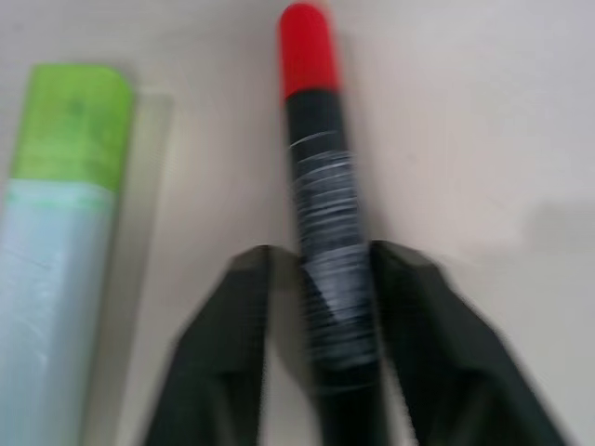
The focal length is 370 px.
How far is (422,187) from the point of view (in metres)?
0.105

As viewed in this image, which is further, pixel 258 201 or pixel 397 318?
pixel 258 201

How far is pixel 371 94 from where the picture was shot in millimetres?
112

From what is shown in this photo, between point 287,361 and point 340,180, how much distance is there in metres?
0.049

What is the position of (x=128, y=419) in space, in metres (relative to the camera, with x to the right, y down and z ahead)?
(-0.042, 0.050, 0.093)

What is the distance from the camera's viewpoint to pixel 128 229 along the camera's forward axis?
10.6 cm

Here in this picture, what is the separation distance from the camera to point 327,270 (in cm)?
8.4

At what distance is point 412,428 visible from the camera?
0.234 feet

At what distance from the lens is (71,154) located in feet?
0.307

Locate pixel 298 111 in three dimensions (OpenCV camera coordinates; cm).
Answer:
(0.2, -2.9, 9.6)

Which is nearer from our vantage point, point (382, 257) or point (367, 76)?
point (382, 257)

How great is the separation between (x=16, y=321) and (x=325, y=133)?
0.085 metres

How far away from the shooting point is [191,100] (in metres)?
0.114

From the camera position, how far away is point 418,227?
10.3 centimetres

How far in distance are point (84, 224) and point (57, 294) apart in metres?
0.018

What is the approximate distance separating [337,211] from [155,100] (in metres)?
0.070

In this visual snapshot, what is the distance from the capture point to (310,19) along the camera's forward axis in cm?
10.3

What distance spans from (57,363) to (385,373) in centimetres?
7.6

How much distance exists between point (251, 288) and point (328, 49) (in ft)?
0.233

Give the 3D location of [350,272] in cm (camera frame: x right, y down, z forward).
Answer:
(1.3, 1.1, 8.4)
